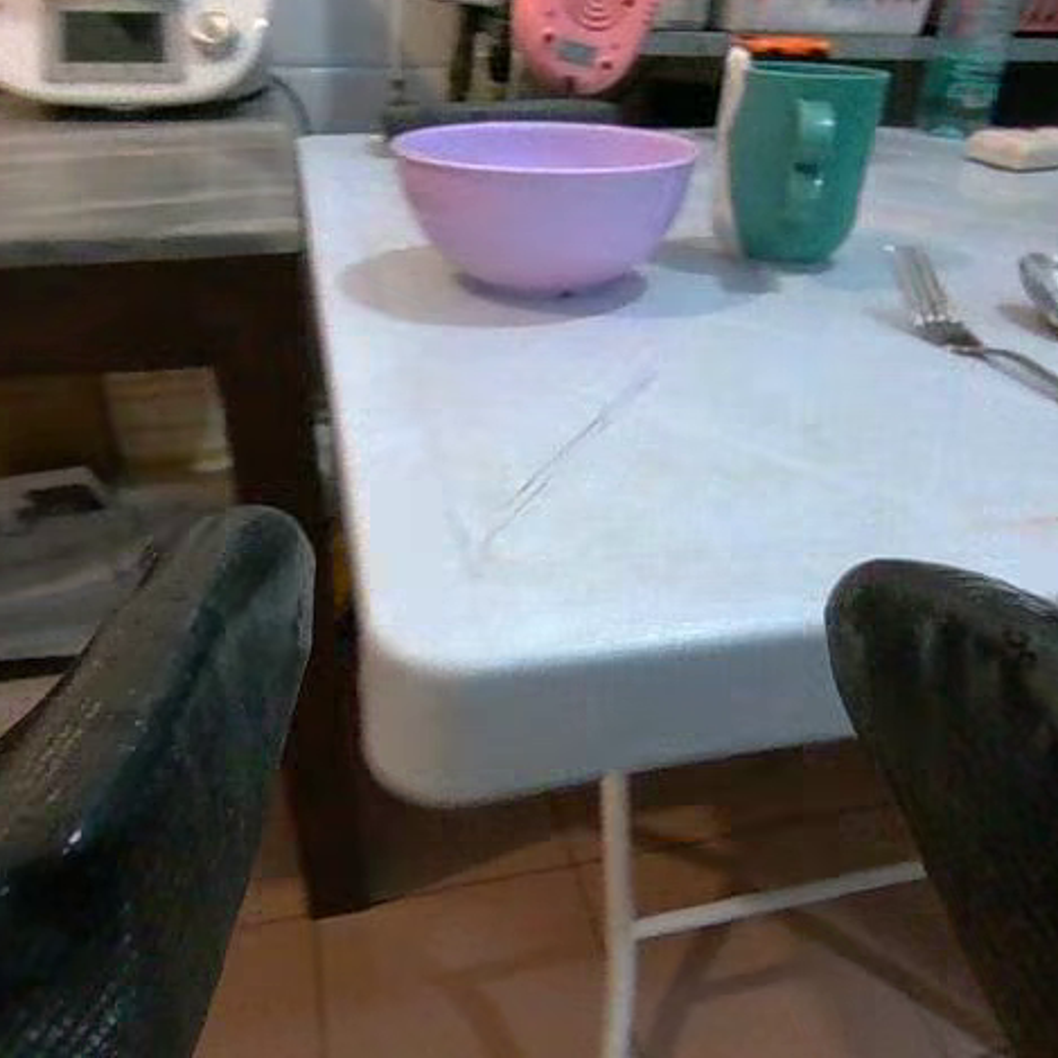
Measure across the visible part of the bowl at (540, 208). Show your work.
Actual size ≈ 12.1 cm
Edge pixels: (413, 208), (680, 208)
Apparent size = 680 − 413 = 267 px
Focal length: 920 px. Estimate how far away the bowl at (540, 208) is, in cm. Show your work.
Distance = focal length × actual size ÷ apparent size = 920 × 12.1 ÷ 267 = 41.7 cm
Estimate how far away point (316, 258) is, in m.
0.501
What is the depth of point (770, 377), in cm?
36.2
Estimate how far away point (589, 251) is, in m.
0.402
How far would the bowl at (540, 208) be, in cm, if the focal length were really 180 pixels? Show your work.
Distance = focal length × actual size ÷ apparent size = 180 × 12.1 ÷ 267 = 8.2 cm
